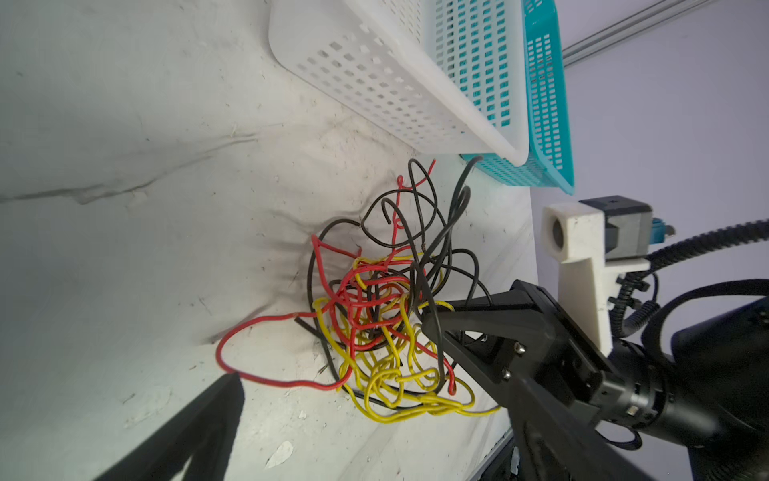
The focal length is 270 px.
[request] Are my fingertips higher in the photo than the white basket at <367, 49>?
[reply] No.
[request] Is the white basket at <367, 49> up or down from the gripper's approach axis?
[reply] You'd move up.
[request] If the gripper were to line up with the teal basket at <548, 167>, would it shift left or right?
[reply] Pretty sure it's right.
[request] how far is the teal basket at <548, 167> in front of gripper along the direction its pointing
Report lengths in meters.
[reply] That'd be 0.277 m.
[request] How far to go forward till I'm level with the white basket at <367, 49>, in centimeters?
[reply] About 12.0 cm.
